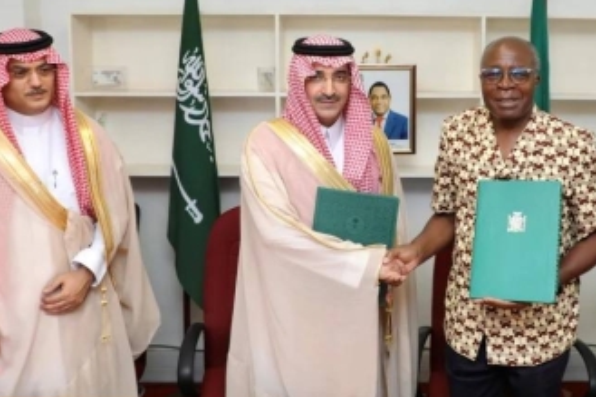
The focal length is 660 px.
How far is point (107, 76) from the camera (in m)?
3.725
